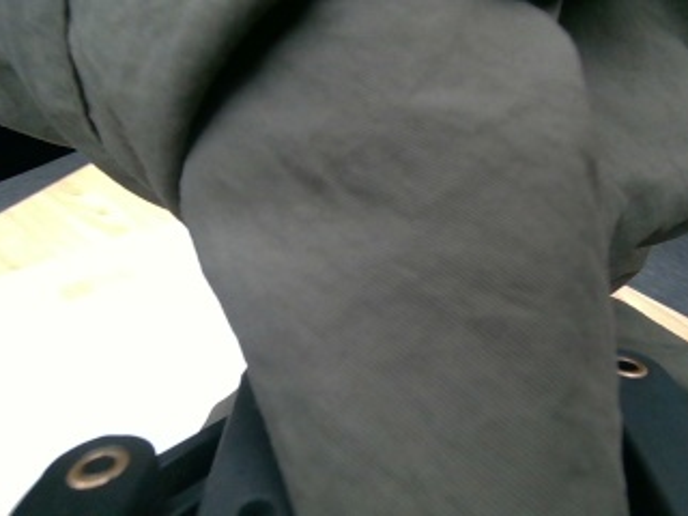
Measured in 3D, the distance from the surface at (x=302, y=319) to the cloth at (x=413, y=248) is 1.7 centimetres.
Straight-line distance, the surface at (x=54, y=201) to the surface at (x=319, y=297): 57.5 centimetres.
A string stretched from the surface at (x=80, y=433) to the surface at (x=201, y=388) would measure 8.6 centimetres.
